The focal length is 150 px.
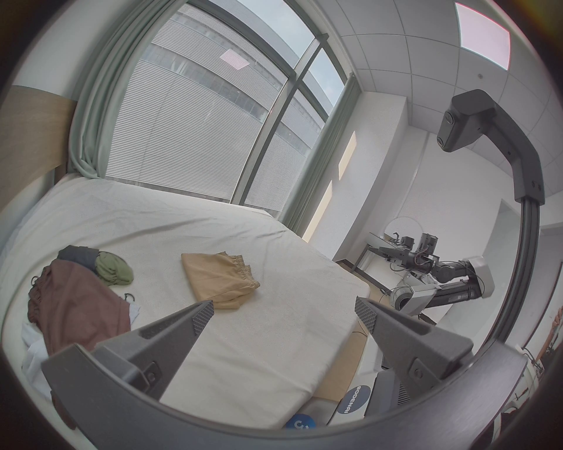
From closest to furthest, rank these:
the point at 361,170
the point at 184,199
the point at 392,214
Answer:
the point at 184,199
the point at 361,170
the point at 392,214

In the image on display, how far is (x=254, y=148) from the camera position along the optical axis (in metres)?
1.542

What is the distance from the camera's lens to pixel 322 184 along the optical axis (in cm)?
230.6

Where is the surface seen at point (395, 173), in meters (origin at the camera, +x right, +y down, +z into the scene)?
(1.999, -0.896, 2.203)

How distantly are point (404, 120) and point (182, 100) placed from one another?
3.055 meters

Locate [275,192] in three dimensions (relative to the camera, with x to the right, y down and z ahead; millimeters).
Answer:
(-73, -423, 1985)

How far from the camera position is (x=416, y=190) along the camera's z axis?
2.016 metres

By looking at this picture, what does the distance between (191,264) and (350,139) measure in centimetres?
256.4

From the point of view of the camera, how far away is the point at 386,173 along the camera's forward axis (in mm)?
2077

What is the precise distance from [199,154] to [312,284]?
1400 mm

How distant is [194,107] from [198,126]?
0.565 ft

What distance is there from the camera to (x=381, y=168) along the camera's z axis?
1.844 metres

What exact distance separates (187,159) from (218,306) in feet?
4.237

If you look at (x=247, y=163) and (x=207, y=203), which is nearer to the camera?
(x=207, y=203)

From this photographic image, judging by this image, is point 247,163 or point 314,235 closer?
point 247,163

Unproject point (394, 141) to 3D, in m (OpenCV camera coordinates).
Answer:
(1.715, -1.260, 1.785)

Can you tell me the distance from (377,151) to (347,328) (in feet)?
7.332

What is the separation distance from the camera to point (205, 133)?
1151 mm

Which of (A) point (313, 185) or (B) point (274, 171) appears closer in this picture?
(B) point (274, 171)

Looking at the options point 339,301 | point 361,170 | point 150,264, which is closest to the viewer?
point 150,264

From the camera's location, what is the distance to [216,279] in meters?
0.462

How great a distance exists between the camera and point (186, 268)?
466 mm

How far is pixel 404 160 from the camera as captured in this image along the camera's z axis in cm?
209.9
